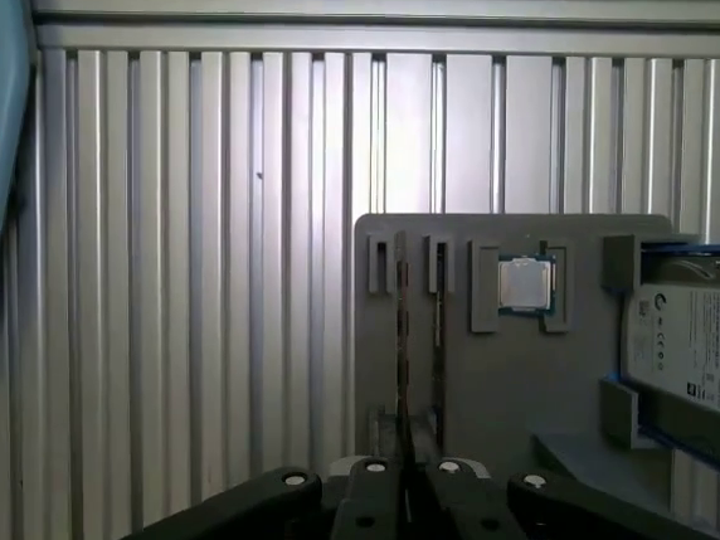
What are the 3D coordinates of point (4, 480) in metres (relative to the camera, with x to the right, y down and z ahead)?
(-0.235, 0.139, 0.326)

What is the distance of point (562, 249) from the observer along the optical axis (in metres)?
0.308

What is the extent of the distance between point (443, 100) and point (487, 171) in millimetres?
55

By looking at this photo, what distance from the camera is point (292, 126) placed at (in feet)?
1.061

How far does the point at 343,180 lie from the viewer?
1.062 feet

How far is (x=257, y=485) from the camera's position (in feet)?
0.330

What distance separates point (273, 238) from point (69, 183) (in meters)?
0.138

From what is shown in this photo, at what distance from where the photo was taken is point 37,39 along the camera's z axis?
1.054ft

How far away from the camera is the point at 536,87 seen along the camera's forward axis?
1.058ft

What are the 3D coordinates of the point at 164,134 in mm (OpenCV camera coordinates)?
(-127, -88, 324)

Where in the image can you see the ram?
[403, 346]

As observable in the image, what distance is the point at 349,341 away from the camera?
0.323 meters

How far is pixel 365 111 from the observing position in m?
0.323

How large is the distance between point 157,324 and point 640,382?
302 mm

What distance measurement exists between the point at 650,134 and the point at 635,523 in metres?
0.307
